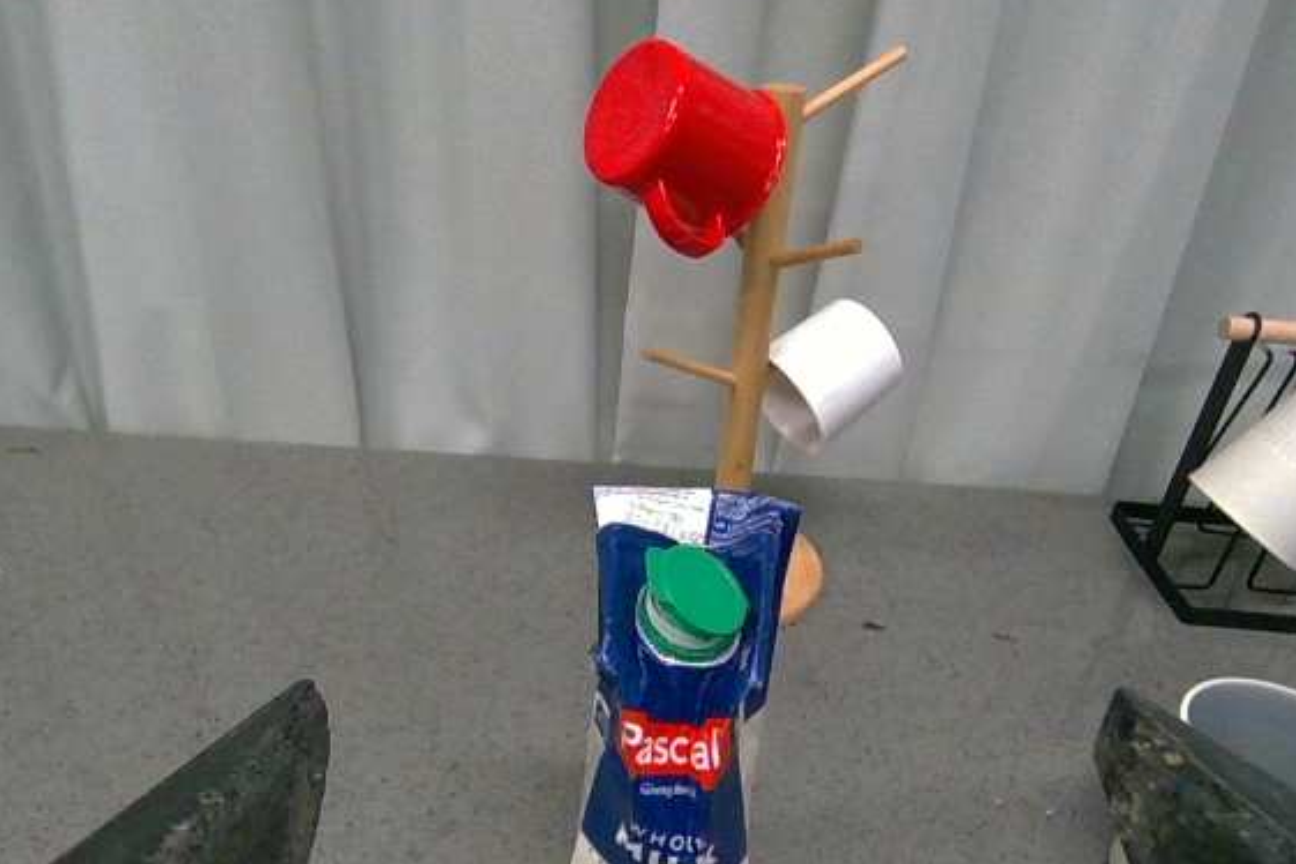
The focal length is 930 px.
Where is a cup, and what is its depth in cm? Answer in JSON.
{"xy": [684, 139], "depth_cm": 40.1}
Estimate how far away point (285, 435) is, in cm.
71.9
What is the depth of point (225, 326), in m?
0.671
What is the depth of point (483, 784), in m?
0.447
